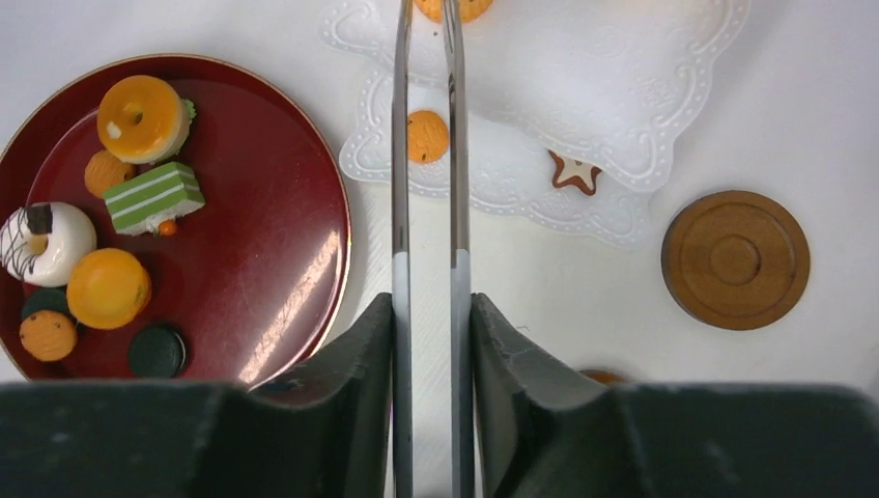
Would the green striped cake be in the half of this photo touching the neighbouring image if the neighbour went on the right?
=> no
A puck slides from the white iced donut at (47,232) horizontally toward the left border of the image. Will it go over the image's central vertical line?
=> no
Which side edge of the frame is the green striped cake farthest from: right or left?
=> right
